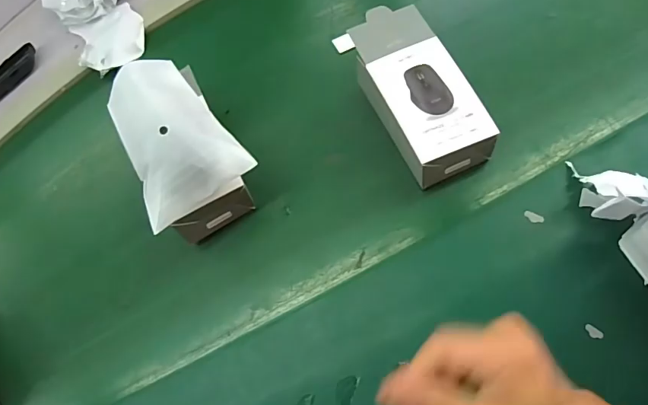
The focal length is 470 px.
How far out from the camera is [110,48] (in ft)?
1.709

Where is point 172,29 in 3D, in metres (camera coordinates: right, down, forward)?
(-0.184, -0.213, 0.523)

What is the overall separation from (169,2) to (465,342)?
20.74 inches

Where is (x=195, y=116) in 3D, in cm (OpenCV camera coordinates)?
(-10.8, -7.3, 37.8)

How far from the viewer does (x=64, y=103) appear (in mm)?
530

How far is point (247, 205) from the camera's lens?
40.8cm

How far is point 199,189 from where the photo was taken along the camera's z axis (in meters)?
0.358

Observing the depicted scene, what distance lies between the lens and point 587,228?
34.8 cm

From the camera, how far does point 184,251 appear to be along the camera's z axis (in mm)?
421

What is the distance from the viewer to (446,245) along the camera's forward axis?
1.223 feet

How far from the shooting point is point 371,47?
40.2 cm

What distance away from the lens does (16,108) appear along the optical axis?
0.555 metres

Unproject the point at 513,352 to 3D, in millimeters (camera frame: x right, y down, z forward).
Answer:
(96, 74, 213)

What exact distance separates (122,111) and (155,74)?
4.4 centimetres

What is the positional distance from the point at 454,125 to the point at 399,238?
4.05 inches
